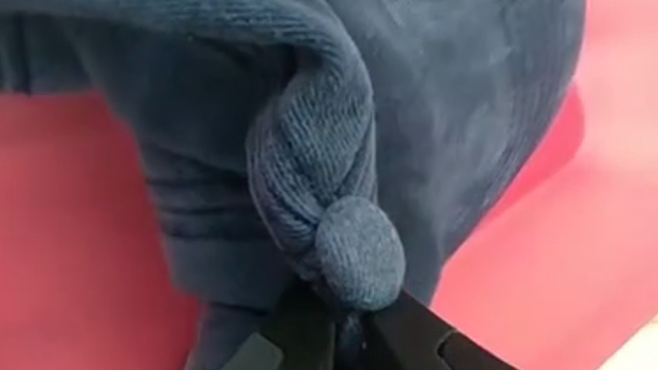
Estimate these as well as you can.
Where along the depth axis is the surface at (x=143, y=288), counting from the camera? I'd say 0.17 meters.
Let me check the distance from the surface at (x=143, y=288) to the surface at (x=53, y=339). Looks like 0.03 meters.
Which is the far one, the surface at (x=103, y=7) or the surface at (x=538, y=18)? The more distant is the surface at (x=538, y=18).
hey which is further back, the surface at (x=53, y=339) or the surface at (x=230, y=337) The surface at (x=53, y=339) lies farther out.
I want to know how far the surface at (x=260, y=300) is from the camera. Its depth is about 0.11 meters.
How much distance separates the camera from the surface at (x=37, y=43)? I'd say 0.11 meters.
